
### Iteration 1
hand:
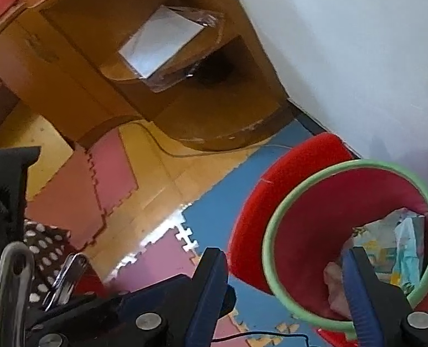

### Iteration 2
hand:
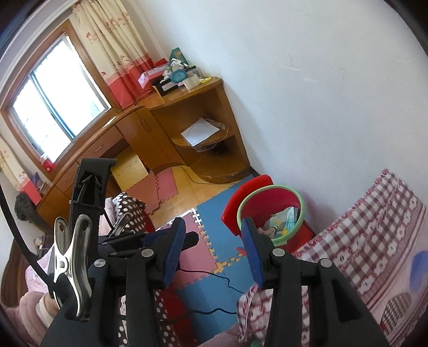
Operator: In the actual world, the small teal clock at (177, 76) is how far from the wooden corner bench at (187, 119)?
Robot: 38.5cm
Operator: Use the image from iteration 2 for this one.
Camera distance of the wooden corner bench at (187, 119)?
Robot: 123.6cm
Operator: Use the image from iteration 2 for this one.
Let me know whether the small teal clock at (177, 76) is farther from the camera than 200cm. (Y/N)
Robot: N
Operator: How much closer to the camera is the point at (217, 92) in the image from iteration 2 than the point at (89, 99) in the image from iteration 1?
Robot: 64.4cm
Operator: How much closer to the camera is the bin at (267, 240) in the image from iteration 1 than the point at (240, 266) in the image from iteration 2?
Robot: 43.1cm
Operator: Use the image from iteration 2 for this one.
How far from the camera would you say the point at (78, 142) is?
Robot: 152.7cm
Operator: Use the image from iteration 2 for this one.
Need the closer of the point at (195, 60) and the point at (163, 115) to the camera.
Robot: the point at (195, 60)
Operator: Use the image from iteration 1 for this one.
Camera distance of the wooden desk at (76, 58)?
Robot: 109.3cm
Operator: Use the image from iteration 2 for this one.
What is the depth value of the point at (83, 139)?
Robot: 154.5cm
